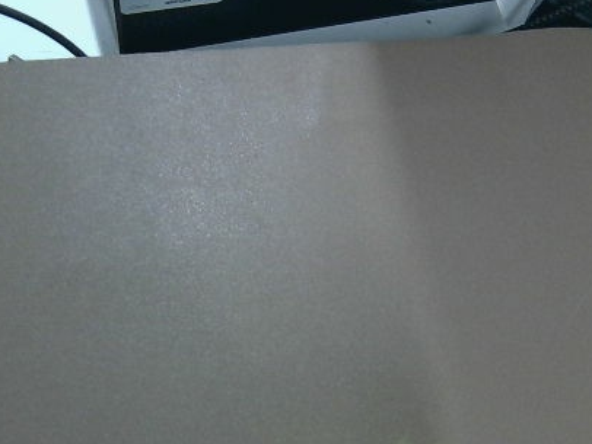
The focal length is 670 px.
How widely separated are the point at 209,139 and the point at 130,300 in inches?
2.47

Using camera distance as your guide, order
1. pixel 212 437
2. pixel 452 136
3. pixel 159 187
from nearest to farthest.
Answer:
pixel 212 437
pixel 159 187
pixel 452 136

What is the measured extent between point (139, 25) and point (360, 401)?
0.213 metres

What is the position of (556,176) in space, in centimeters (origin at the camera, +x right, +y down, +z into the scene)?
(9.8, -1.7, 25.2)

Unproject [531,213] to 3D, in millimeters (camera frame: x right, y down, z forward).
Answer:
(86, -3, 244)

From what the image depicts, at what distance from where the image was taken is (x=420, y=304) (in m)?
0.224

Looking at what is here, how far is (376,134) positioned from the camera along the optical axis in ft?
0.808

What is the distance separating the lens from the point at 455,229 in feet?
0.777

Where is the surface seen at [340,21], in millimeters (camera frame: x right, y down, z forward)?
(24, -109, 371)

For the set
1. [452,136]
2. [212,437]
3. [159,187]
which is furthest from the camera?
[452,136]

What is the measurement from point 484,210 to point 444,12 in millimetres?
191

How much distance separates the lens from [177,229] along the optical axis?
220 mm

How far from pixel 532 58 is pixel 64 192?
0.185 meters

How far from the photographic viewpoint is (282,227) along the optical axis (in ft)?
0.744

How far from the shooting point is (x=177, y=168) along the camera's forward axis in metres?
0.229

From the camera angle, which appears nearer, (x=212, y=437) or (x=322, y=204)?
(x=212, y=437)

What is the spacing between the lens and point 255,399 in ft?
0.670

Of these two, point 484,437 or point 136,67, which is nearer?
point 484,437

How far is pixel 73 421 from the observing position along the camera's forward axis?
0.194m

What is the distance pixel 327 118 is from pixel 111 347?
109mm

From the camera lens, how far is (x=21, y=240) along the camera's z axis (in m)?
0.211

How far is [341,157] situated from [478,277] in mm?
64

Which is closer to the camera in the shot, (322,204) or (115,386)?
(115,386)
